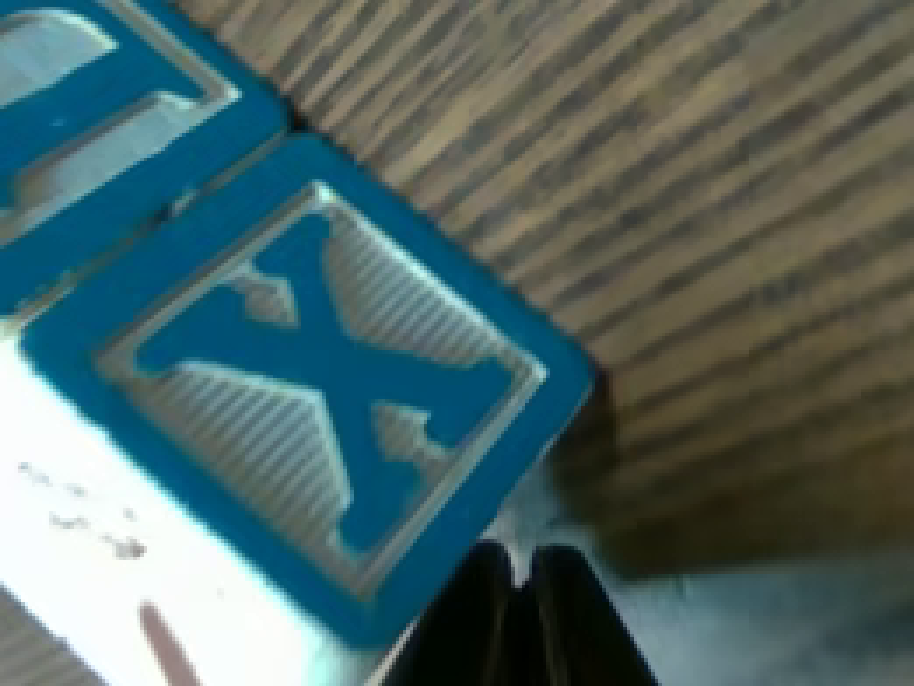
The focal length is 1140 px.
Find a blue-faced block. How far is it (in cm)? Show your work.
Location: (302, 358)
Opposite edges: (156, 234), (489, 519)
Apparent size = sqrt((489 - 156)^2 + (519 - 234)^2) = 438 px
Real size: about 2.9 cm
Depth = focal length * real size / apparent size = 1140 * 2.9 / 438 = 7.5 cm
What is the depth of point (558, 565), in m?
0.086
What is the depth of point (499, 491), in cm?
7.7
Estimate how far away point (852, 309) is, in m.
0.071
